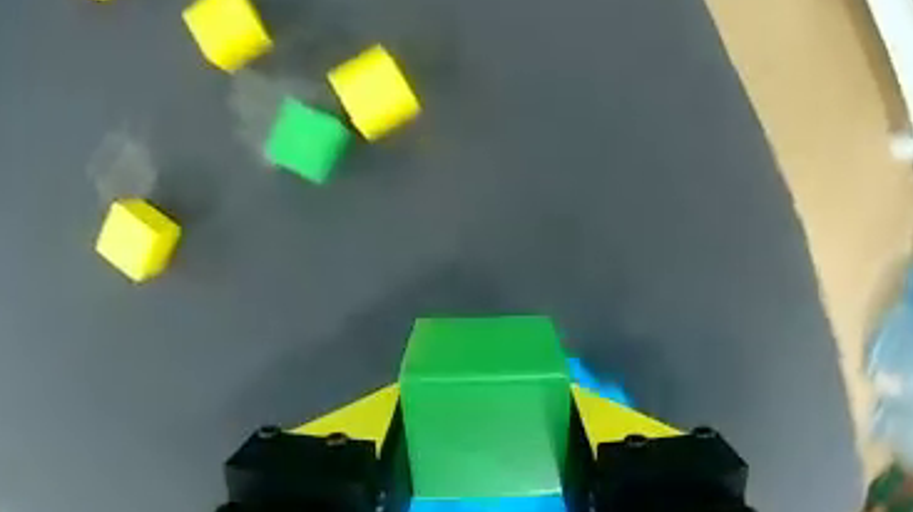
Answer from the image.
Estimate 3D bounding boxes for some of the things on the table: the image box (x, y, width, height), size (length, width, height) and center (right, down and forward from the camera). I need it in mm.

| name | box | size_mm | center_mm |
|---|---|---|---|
| yellow cube | [97, 199, 85, 82] | [39, 36, 29] | [-170, -6, 248] |

